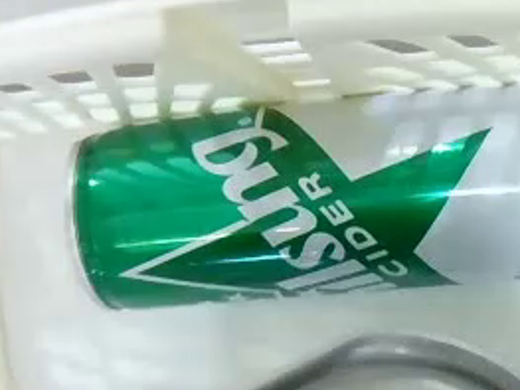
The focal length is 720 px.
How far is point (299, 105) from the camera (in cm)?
17.1
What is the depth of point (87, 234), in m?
0.172
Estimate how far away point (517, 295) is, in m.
0.221
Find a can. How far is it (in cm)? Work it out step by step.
Pixel: (370, 195)
Endpoints: (329, 103), (346, 292)
Span in pixels = sqrt((346 - 329)^2 + (292 - 103)^2) = 190 px
Actual span ≈ 4.8 cm
Depth = focal length * actual span / span in pixels = 720 * 4.8 / 190 = 18.2 cm
